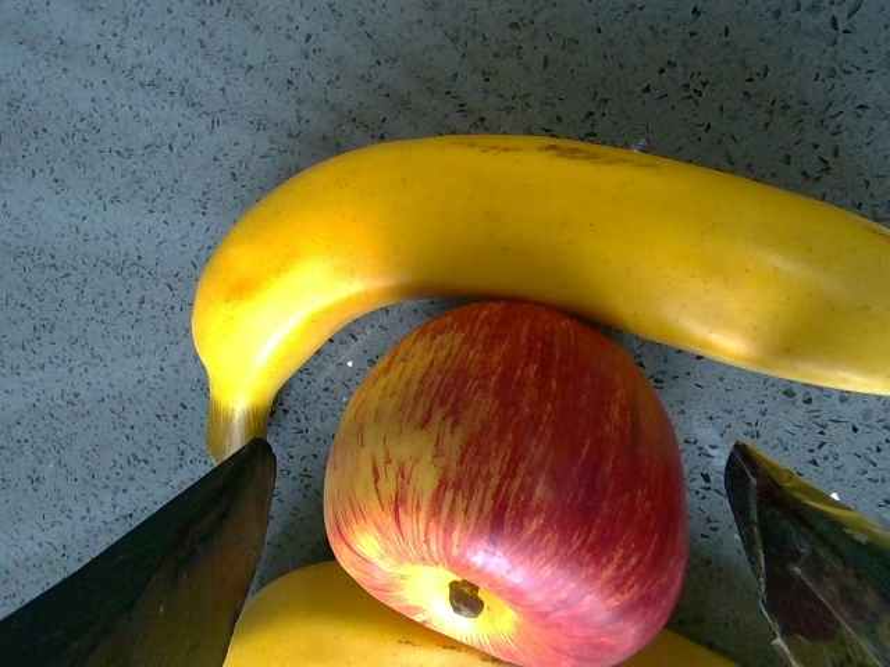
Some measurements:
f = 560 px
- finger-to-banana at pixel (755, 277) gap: 60 mm
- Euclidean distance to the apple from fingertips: 16 mm
